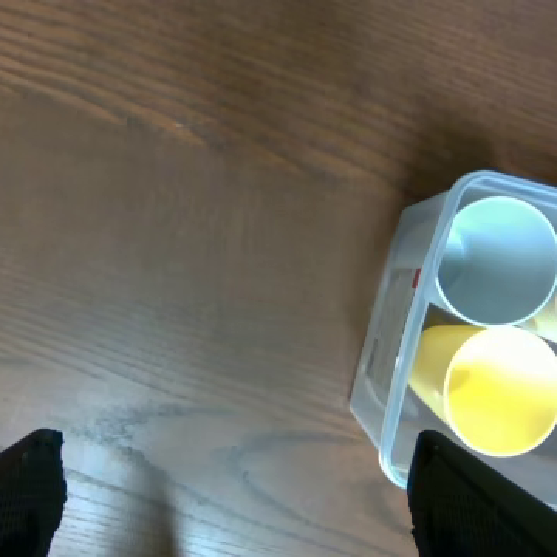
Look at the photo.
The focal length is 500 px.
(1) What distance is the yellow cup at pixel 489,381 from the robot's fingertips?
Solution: About 0.285 m from the yellow cup at pixel 489,381.
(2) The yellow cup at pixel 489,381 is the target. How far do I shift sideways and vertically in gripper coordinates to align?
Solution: The sideways and vertical offset from the gripper's axis to the yellow cup at pixel 489,381 is 0.168 m right and 0.129 m down.
